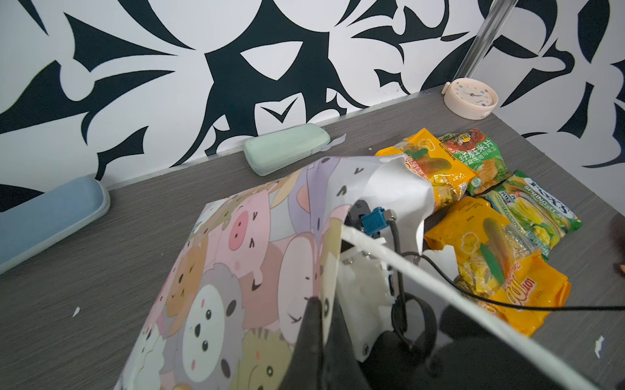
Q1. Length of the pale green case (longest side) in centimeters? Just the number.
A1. 17.0

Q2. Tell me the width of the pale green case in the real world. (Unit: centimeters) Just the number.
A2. 7.1

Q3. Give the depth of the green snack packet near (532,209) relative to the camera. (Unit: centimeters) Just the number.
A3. 40.2

